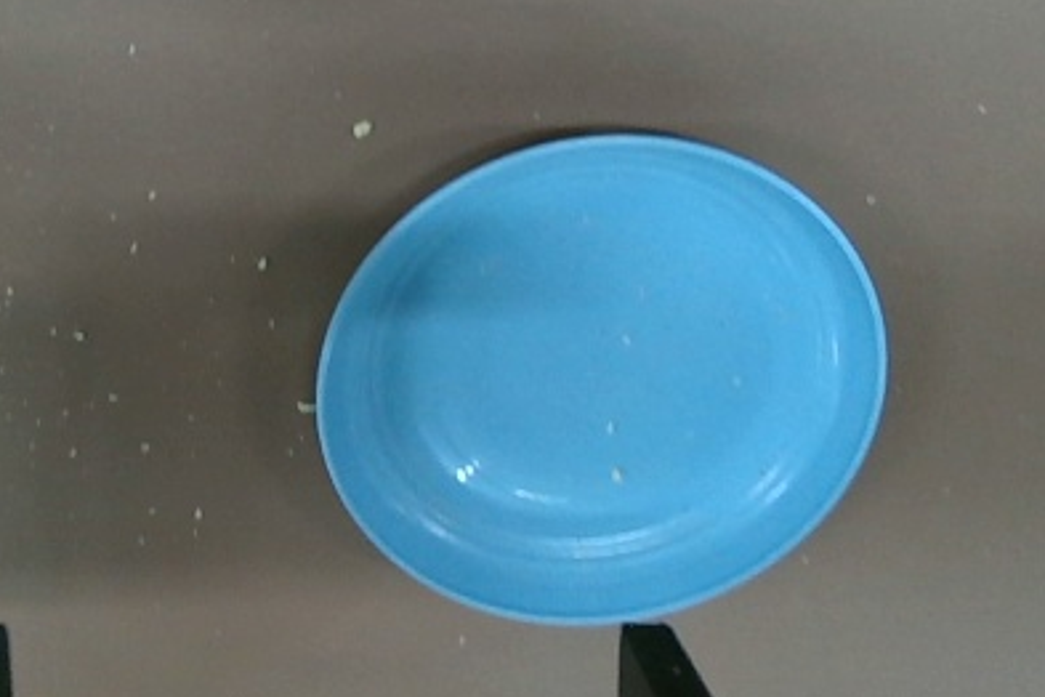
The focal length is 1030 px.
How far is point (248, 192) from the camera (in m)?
0.358
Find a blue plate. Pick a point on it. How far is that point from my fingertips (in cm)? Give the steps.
Where the fingertips would meet: at (318, 646), depth ≈ 16.4 cm
Blue plate: at (602, 379), depth ≈ 38.0 cm
Forward = object depth - fingertip depth = 38.0 - 16.4 = 21.6 cm
Right of the fingertips ≈ 9.1 cm
Down from the fingertips ≈ -1.7 cm
Straight-line distance = √(forward² + right² + down²) = √(21.6² + 9.1² + (-1.7)²) = 23.5 cm
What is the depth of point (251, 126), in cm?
34.8
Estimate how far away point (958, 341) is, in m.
0.380
